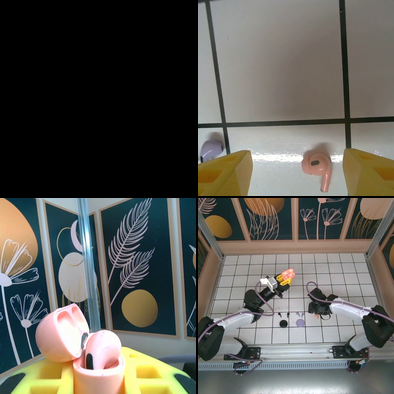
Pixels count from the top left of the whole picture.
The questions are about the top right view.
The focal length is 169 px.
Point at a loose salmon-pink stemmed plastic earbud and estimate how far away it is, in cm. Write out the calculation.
Pixel: (317, 167)
Opposite edges: (308, 156), (330, 180)
Size in pixels = √((330 - 308)² + (180 - 156)²) = 33 px
True size ≈ 2.5 cm
Depth = focal length · true size / size in pixels = 169 · 2.5 / 33 = 12.8 cm
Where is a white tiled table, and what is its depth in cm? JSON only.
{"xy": [285, 69], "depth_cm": 12.6}
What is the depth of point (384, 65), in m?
0.115
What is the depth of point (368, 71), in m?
0.117
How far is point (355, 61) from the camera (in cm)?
11.7
